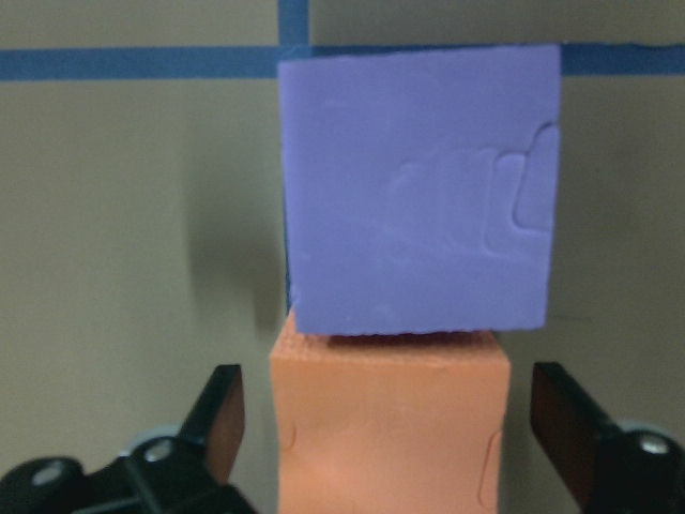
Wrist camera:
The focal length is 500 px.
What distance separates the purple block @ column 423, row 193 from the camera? 110 millimetres
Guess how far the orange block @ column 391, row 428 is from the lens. 126 millimetres
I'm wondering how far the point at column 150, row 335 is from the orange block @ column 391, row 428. 105 millimetres
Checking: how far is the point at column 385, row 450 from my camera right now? 127 millimetres
